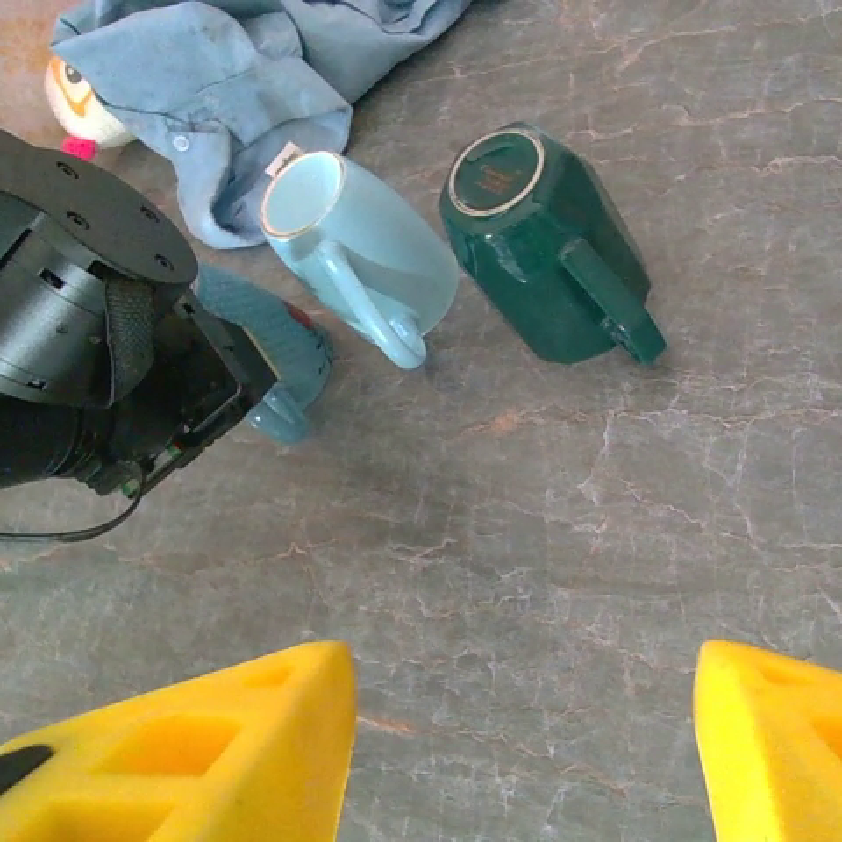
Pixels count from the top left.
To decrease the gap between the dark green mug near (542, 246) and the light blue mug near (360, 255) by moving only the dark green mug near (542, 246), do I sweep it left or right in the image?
left
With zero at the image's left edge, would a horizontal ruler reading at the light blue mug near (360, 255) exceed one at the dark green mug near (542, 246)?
no
